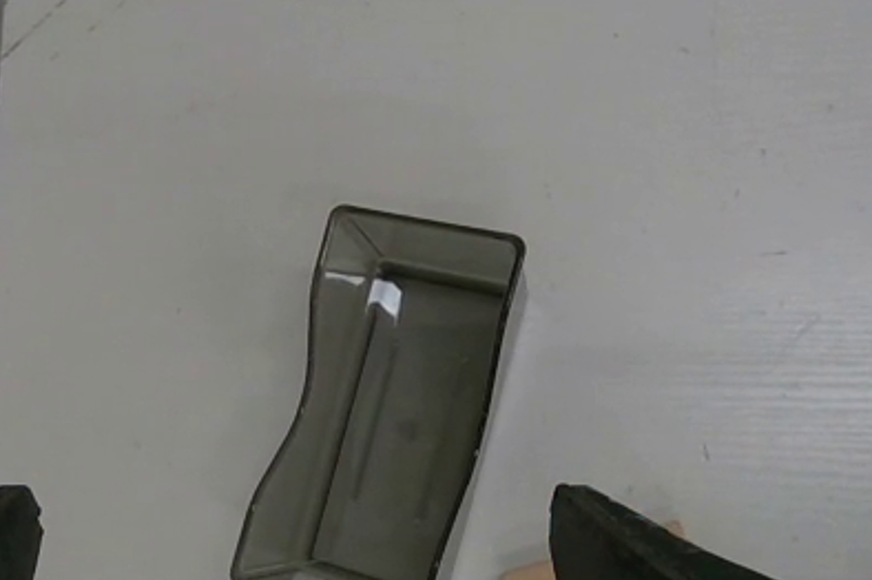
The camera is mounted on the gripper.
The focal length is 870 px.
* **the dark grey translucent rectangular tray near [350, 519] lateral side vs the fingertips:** right
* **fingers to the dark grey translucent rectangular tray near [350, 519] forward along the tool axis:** 0.13 metres
